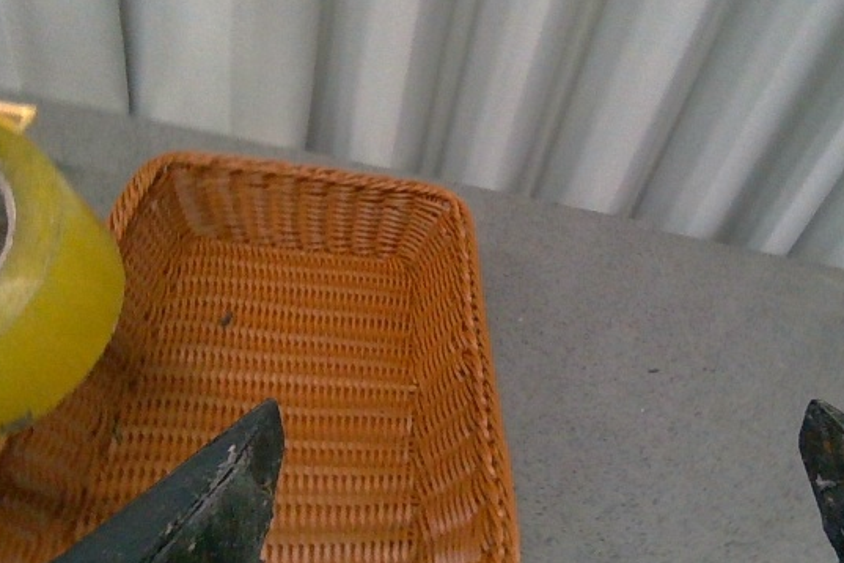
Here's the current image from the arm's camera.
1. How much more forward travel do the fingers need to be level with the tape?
95 millimetres
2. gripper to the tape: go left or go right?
Left
